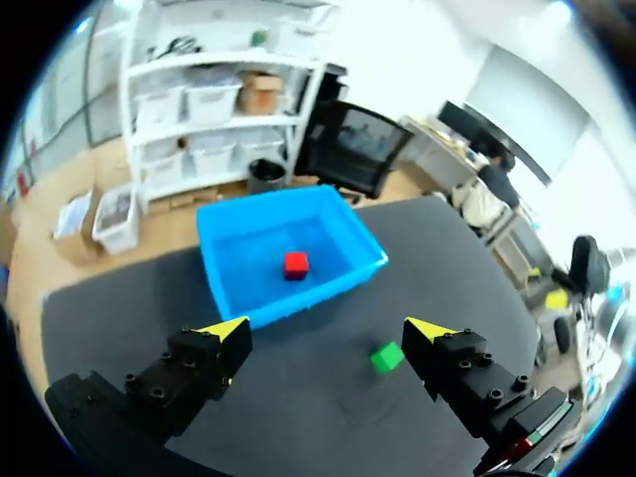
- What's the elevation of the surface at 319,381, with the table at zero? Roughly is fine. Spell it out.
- Zero inches.
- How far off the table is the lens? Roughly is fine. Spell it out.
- Eleven inches.
